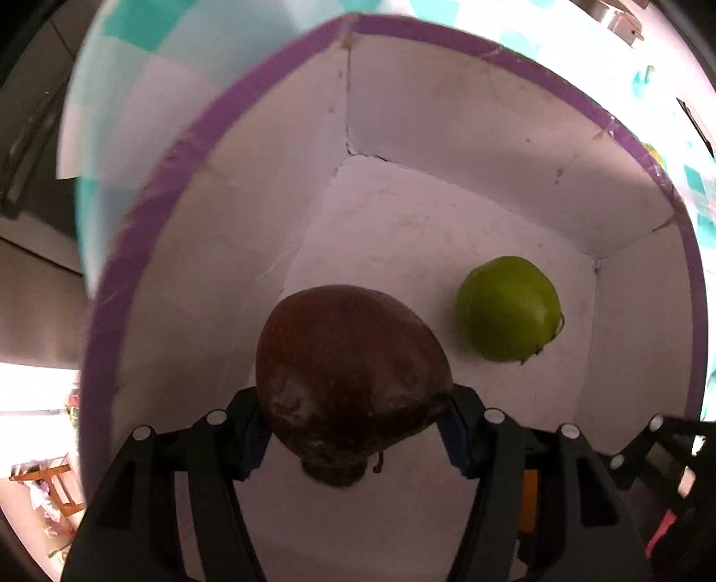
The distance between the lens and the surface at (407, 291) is 164 millimetres.
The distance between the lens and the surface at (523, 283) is 109 millimetres.
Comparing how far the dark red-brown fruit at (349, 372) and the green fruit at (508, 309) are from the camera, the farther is the green fruit.
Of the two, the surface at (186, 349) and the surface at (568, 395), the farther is the surface at (568, 395).
